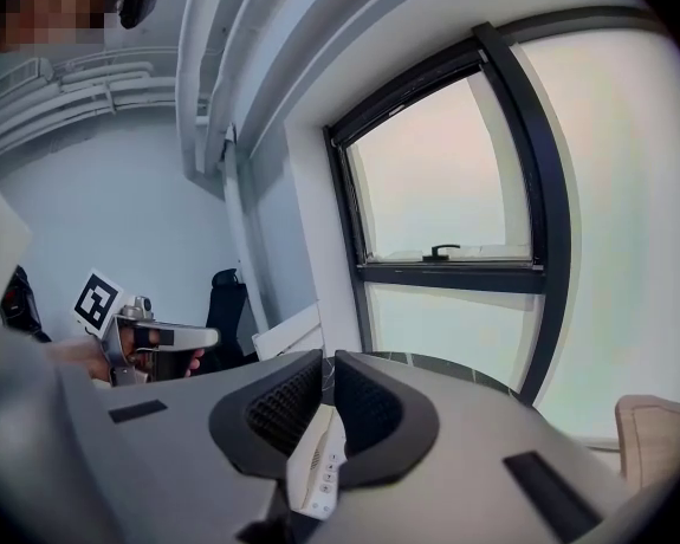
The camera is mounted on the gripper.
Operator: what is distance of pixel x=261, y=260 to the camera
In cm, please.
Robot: About 147cm
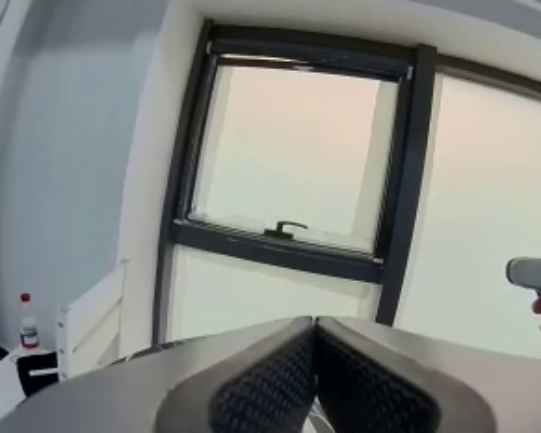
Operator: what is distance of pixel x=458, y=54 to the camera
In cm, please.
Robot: About 85cm
